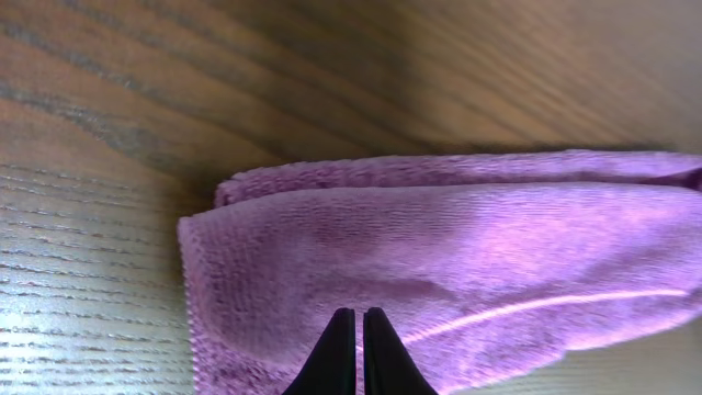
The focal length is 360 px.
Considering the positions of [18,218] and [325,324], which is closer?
[18,218]

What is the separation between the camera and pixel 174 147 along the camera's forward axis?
10.9cm

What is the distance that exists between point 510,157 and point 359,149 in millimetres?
75

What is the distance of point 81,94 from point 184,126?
0.027 meters

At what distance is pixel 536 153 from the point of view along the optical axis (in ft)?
0.598

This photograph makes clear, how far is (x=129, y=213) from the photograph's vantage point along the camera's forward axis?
0.345 ft

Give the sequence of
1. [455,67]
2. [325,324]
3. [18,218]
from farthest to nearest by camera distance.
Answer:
[455,67] → [325,324] → [18,218]

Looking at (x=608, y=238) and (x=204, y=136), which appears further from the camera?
(x=608, y=238)

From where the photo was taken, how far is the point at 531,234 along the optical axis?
0.159 metres

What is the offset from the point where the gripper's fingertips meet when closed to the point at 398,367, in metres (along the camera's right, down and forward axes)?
(0.009, -0.004, -0.033)

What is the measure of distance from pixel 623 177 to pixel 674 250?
0.051m

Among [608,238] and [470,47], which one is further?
[608,238]

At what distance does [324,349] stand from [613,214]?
0.174 meters

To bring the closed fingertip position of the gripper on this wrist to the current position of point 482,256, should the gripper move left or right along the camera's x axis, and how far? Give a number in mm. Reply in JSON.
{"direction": "right", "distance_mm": 55}

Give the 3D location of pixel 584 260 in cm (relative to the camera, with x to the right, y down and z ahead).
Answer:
(11.6, 3.2, 17.9)

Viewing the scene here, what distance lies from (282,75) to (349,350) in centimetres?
9.2

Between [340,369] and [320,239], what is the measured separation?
0.058 metres

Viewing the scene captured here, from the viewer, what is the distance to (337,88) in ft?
0.430

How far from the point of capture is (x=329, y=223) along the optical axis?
4.70 inches

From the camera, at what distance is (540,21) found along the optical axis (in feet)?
0.576

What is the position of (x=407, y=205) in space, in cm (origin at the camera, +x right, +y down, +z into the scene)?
(1.9, 0.3, 13.1)

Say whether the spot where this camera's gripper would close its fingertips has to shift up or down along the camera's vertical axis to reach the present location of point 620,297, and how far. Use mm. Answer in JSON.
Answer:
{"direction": "down", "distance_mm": 21}

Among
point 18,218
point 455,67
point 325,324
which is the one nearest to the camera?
point 18,218

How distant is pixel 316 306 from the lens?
12.1 centimetres

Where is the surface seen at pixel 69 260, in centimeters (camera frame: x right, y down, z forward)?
(-8.1, 1.8, 10.0)

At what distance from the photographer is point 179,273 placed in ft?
0.370

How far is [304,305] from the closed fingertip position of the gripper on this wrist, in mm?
28
